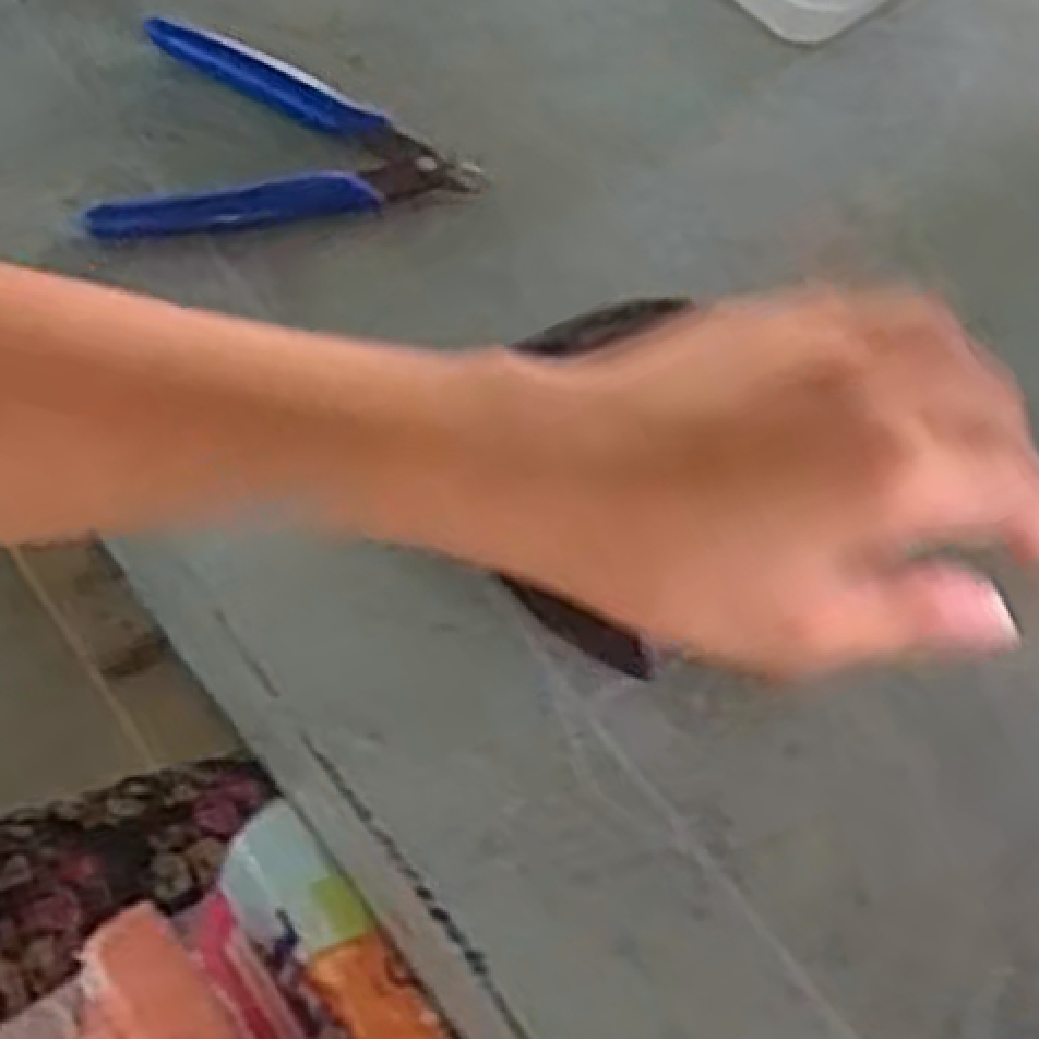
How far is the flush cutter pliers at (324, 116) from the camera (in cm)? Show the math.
Edges: (84, 226), (483, 175)
Actual span across the line of sight: about 13.1 cm
Span in pixels = sqrt((483 - 84)^2 + (226 - 175)^2) = 402 px
Focal length: about 1680 px
Distance from the camera = focal length * actual span / span in pixels = 1680 * 13.1 / 402 = 54.7 cm
